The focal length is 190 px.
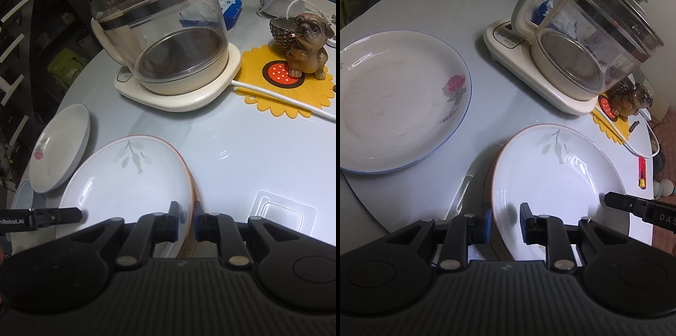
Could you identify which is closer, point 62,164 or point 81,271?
point 81,271

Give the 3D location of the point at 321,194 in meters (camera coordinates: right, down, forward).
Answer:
(0.168, 0.032, 0.160)

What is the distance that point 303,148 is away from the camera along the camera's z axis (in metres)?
0.187

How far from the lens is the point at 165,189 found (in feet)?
0.616

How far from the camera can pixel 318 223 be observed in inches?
5.97

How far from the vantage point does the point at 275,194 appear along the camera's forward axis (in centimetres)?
18.5

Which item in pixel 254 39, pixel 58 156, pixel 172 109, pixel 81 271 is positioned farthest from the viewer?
pixel 58 156

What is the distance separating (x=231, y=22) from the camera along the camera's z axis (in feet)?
1.044

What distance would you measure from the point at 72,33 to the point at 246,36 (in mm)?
2402

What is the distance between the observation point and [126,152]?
0.703 ft

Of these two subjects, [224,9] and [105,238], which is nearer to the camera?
[105,238]

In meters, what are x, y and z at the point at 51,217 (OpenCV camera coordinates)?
(-0.125, 0.054, 0.174)

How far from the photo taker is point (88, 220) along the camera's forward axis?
0.682 feet

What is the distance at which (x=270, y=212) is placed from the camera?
180mm

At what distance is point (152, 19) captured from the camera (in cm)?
14.9

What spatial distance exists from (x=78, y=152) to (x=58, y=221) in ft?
0.467

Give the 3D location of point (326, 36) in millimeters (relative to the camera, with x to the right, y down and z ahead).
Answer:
(199, -168, 135)

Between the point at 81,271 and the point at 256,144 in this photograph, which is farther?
the point at 256,144

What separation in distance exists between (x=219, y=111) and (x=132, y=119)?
0.147 metres

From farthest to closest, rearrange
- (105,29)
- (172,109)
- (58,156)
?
(58,156) → (172,109) → (105,29)

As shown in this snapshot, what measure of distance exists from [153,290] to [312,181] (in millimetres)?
208

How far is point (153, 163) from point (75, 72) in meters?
1.594

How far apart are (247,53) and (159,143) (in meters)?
0.248
